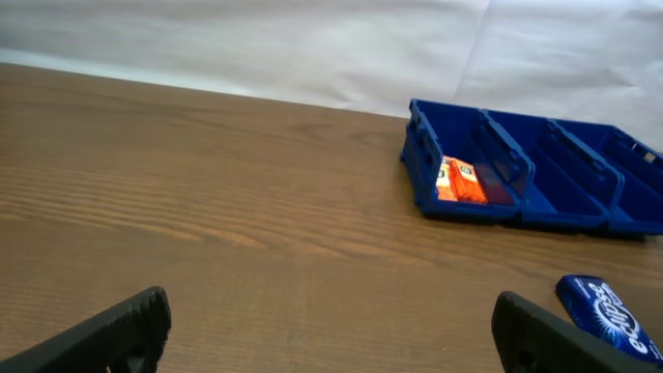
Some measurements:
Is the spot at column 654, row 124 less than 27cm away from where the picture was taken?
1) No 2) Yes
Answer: 1
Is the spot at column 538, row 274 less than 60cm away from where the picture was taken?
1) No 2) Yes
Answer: 2
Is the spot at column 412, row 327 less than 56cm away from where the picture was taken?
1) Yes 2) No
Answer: 1
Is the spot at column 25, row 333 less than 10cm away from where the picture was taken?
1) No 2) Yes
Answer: 1
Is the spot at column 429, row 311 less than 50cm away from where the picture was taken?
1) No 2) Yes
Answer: 2
